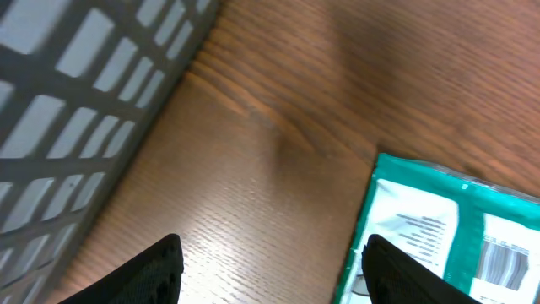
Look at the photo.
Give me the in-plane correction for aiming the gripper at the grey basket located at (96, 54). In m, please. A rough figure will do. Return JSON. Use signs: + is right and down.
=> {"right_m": -0.07, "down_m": -0.06}
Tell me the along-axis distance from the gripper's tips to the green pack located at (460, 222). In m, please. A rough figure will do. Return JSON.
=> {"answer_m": 0.08}
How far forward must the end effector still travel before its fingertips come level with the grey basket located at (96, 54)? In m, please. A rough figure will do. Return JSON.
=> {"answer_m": 0.05}
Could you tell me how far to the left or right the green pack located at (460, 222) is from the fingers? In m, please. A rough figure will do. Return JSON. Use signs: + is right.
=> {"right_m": 0.14}
